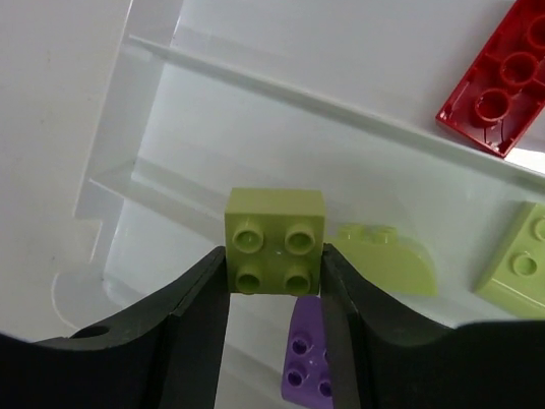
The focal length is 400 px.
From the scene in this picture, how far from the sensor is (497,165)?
154mm

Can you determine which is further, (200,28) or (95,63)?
(95,63)

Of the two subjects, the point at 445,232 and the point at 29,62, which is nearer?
the point at 445,232

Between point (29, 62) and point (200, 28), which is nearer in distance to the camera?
point (200, 28)

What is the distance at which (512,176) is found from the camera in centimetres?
16.6

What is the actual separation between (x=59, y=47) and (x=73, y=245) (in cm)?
13.2

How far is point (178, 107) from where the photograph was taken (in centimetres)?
23.4

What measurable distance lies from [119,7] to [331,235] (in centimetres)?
19.1

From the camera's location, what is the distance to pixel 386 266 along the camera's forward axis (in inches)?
6.45

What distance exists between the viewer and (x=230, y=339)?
0.230m

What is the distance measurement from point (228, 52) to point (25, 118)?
16.1 centimetres

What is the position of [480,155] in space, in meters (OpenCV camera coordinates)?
(0.079, -0.019, 0.149)

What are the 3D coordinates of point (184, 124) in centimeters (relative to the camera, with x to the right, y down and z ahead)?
(-5.1, -4.6, 23.4)

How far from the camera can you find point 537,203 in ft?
0.503

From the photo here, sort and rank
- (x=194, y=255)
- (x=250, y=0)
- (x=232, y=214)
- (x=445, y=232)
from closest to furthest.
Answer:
(x=232, y=214) → (x=445, y=232) → (x=250, y=0) → (x=194, y=255)

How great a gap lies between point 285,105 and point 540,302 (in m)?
0.146

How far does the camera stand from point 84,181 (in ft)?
0.718

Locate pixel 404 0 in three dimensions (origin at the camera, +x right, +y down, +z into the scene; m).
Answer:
(0.062, -0.096, 0.185)

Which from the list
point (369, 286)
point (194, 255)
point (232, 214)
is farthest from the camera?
point (194, 255)

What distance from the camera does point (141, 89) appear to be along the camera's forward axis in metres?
0.229

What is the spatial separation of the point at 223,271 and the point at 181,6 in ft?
0.556

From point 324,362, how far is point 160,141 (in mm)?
153

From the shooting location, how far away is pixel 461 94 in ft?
0.526
